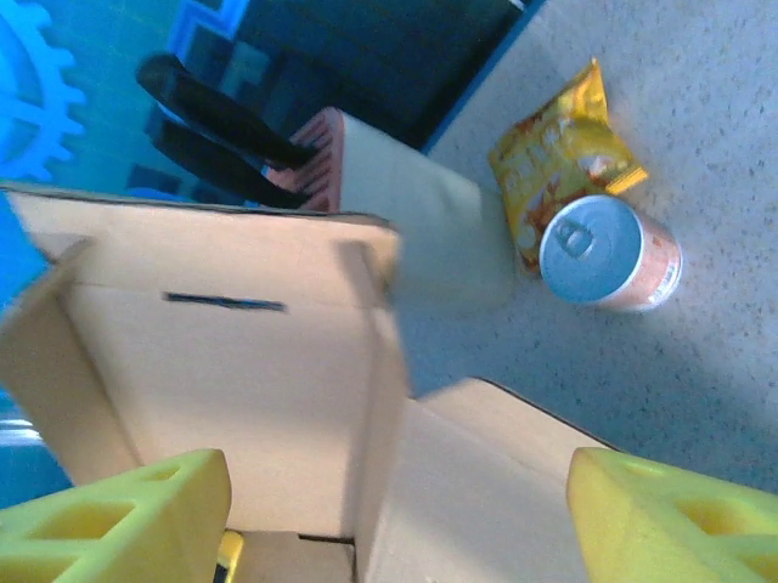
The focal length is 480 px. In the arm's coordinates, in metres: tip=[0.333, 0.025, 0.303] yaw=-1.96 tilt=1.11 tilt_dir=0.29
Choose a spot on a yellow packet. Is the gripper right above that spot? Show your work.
Yellow packet: pixel (559, 152)
Spot straight below the gripper: right of the image
Gap right in the image ≈ -0.096 m
Gap up in the image ≈ 0.231 m
Image right, in the arm's axes = (cos(yaw), sin(yaw)) = (cos(-1.96), sin(-1.96)) = (-0.379, -0.925)
Image up, in the arm's axes = (-sin(yaw), cos(yaw)) = (0.925, -0.379)
Move = gap right * image right + gap up * image up = -0.096 * (-0.379, -0.925) + 0.231 * (0.925, -0.379) = (0.250, 0.001) m
New position = tip + move = (0.333, 0.025) + (0.250, 0.001) = (0.583, 0.026) m
Length of the move = sqrt(0.250^2 + 0.001^2) = 0.250 m
Lined up (within 0.02 m)? 0.250 >= 0.02, so no
